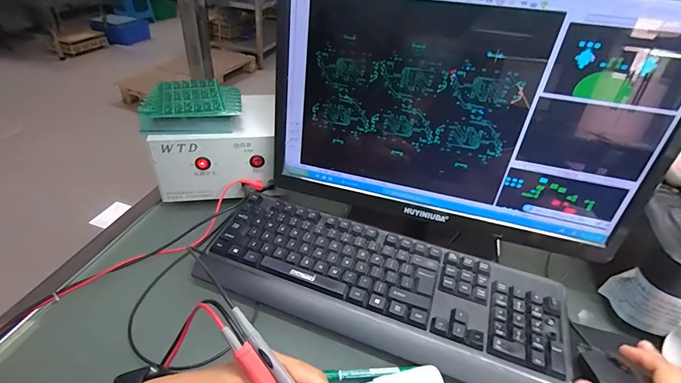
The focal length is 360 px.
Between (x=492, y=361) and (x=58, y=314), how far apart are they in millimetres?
498

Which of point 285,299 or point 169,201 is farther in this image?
point 169,201

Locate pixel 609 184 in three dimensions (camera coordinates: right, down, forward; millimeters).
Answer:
(294, -7, 421)

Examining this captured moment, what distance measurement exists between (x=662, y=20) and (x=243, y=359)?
0.460 metres

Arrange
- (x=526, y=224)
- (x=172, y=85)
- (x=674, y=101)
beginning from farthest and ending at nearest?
(x=172, y=85) > (x=526, y=224) > (x=674, y=101)

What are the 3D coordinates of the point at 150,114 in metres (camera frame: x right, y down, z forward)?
(-0.272, -0.109, 0.500)

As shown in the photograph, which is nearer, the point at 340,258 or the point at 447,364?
the point at 447,364

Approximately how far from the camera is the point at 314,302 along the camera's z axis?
0.423 metres

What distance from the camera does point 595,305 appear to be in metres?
0.511

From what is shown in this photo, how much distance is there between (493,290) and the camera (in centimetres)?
44.1

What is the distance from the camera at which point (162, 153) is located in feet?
1.692

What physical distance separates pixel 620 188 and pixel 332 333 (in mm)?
359

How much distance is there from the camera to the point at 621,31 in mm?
360

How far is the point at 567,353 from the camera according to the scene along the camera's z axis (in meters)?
0.394

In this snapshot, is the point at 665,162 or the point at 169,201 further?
the point at 169,201

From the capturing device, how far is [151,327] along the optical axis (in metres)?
0.459

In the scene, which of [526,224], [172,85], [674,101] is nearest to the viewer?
[674,101]

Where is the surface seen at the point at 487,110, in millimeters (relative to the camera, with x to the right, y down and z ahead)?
(162, -90, 419)

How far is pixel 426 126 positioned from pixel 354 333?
0.258m

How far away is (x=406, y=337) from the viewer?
0.395 m

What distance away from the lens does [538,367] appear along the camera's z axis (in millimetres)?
378

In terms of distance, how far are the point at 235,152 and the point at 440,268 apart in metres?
0.331

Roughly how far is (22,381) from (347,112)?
0.475 m
